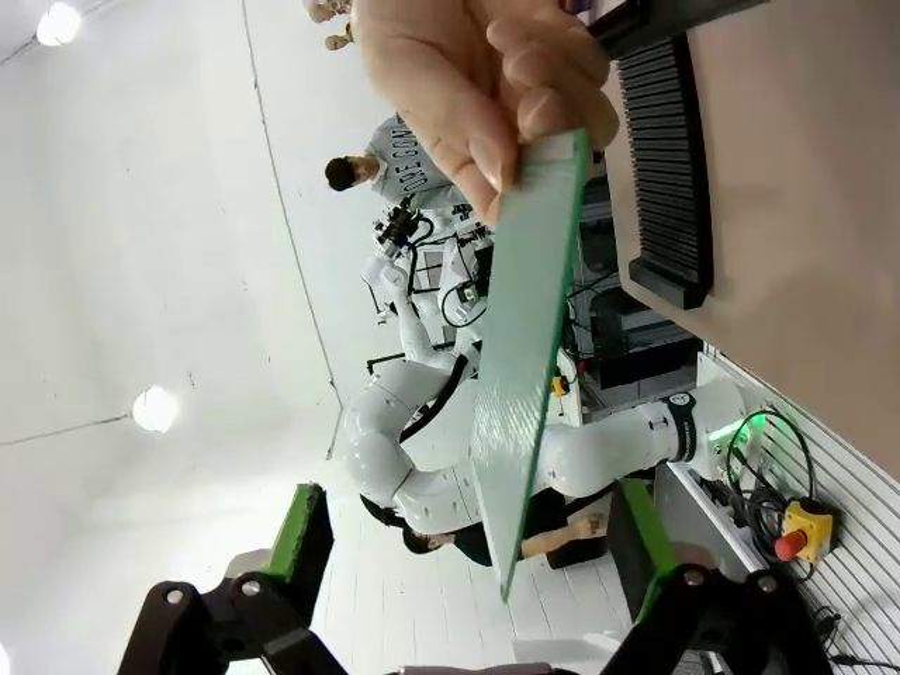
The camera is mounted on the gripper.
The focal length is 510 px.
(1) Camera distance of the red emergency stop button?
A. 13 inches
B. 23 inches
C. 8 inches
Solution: B
